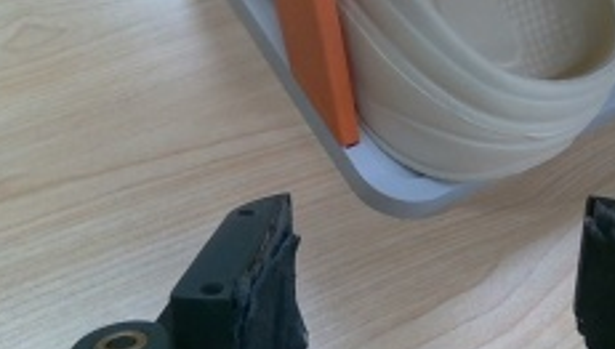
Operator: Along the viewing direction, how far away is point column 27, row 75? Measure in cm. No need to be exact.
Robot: The depth is 22 cm.
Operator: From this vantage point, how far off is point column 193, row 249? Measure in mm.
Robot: The camera is 192 mm from point column 193, row 249.
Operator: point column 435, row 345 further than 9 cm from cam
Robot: Yes.
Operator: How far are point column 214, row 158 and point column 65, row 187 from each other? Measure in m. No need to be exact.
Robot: Approximately 0.05 m.
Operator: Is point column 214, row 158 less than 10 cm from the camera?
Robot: No.
